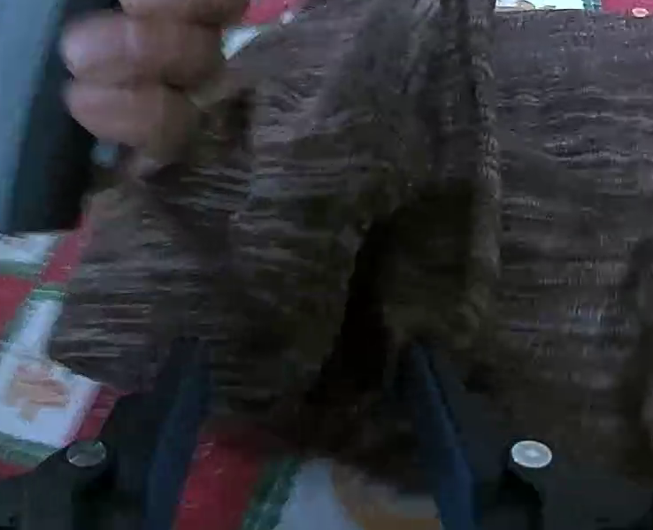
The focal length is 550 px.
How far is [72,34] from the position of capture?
0.314ft

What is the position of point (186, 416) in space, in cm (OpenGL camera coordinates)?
(-2.6, -2.9, -9.7)

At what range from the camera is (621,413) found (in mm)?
126

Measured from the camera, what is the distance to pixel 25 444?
0.182 meters

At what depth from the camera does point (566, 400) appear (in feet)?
0.445

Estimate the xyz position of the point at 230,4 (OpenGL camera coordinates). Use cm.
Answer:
(-2.2, 6.0, -11.3)

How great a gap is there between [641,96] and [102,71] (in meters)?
0.209

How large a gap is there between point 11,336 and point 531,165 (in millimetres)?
240

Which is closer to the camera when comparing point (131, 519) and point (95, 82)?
point (131, 519)

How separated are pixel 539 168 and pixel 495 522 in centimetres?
15.3

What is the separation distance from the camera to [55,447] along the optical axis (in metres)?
0.177

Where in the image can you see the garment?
[476, 174]

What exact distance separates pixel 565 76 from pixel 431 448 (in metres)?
0.191

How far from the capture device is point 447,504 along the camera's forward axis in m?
0.083

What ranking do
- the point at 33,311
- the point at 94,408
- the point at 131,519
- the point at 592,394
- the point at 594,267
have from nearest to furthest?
the point at 131,519
the point at 592,394
the point at 594,267
the point at 94,408
the point at 33,311

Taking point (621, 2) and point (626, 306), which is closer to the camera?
point (626, 306)

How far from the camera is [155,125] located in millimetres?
111

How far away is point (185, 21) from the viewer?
108 millimetres
